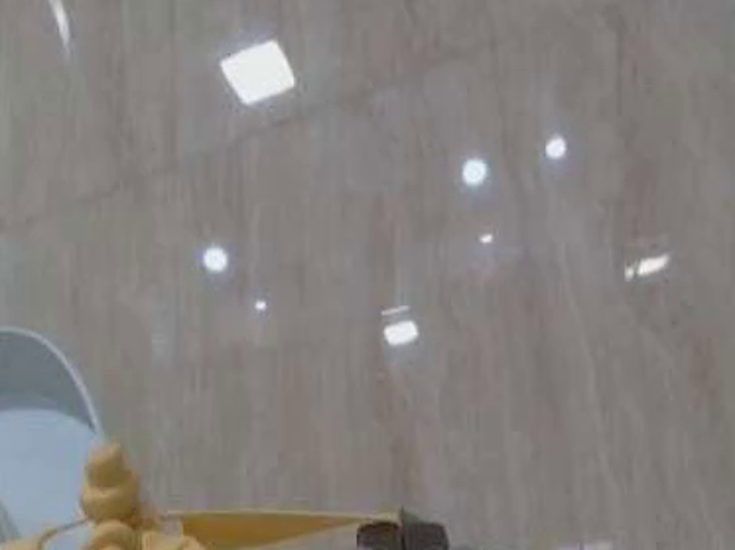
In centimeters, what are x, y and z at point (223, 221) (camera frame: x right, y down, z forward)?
(-11.0, -3.0, 50.2)

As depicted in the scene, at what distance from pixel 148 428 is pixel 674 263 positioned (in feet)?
1.207

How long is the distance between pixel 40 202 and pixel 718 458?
535mm

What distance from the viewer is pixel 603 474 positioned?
0.375 m

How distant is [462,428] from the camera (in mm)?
405

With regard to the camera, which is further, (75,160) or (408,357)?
(75,160)

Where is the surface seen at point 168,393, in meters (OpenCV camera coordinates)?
(-0.145, 0.065, 0.467)

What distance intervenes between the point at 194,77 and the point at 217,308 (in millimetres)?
164

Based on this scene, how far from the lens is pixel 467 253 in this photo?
1.452ft

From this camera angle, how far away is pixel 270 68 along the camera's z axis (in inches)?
21.13

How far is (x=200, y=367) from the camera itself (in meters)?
0.467

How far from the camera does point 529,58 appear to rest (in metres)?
0.478

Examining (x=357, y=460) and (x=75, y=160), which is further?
(x=75, y=160)

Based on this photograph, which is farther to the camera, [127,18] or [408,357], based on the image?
[127,18]

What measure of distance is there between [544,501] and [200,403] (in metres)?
0.242

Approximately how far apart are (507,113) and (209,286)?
23.8 centimetres

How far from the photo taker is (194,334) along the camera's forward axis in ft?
1.565

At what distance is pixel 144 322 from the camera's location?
0.492 metres

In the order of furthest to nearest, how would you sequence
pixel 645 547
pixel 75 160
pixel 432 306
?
pixel 75 160 → pixel 432 306 → pixel 645 547

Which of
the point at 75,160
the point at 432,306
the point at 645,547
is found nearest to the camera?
the point at 645,547

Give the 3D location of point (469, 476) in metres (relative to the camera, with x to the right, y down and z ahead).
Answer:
(0.064, 0.094, 0.395)

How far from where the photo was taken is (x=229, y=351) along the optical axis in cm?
46.4

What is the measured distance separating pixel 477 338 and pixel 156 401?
0.767ft
